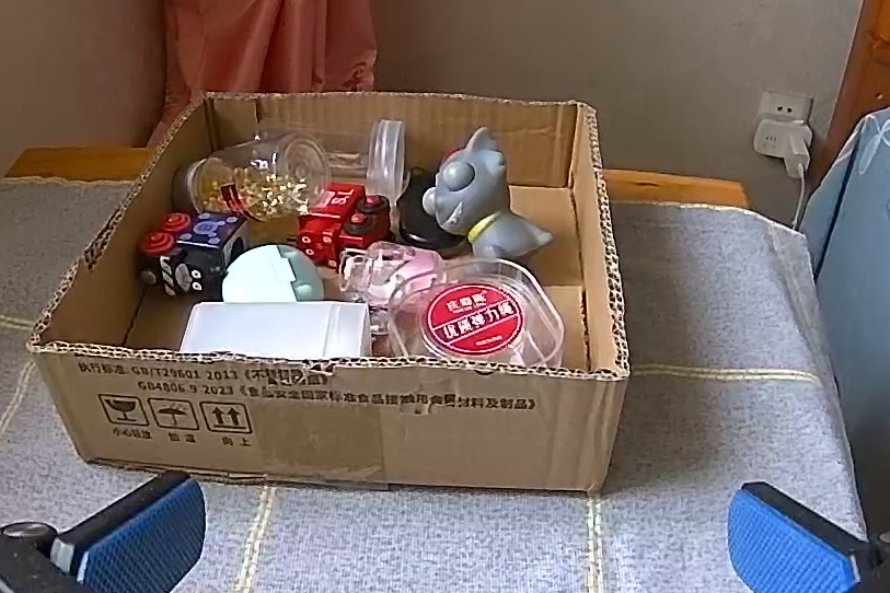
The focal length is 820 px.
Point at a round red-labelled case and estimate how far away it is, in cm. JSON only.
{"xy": [487, 317], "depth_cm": 36.9}
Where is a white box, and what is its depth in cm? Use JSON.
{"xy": [274, 328], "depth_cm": 35.9}
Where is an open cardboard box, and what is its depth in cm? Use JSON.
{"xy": [345, 421], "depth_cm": 32.9}
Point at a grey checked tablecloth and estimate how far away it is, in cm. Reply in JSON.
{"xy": [717, 421], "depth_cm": 40.2}
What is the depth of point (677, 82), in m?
1.191
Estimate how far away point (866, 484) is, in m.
0.823
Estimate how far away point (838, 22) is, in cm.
108.9
